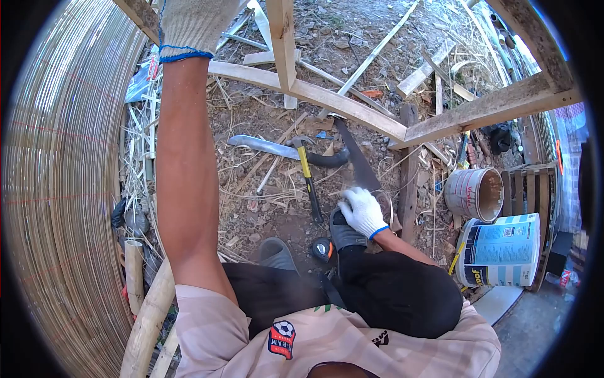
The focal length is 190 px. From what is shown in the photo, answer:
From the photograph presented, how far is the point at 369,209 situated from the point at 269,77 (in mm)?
466

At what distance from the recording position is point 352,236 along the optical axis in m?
0.54

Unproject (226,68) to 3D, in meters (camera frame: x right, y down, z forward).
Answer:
(-0.228, -0.367, 0.490)

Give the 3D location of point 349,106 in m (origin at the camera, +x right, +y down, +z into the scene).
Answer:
(0.139, -0.221, 0.495)

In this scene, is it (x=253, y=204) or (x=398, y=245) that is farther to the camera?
(x=253, y=204)

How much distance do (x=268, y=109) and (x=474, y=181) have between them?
2.345ft

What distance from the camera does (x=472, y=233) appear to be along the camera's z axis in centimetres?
52.5

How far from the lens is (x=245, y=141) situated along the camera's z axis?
0.59 metres

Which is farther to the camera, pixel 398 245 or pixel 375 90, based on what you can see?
pixel 375 90

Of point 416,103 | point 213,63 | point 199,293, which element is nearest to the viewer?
point 199,293

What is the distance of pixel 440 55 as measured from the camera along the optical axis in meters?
0.55

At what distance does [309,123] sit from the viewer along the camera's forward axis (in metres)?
0.60

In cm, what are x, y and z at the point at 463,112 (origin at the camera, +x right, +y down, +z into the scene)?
(32.1, -14.5, 25.5)

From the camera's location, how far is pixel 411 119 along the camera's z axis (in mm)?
525

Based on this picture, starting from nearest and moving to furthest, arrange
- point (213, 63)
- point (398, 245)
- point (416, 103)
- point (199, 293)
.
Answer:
point (199, 293)
point (398, 245)
point (213, 63)
point (416, 103)

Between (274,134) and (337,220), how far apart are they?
33.4 cm

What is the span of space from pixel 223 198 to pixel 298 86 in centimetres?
41.4

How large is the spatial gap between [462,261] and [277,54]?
912 millimetres

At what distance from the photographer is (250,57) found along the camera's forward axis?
0.58m

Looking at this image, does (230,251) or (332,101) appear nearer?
(332,101)

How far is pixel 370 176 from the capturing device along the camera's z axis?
1.835 feet

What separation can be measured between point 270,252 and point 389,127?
20.19 inches

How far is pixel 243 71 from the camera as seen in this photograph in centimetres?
49.8
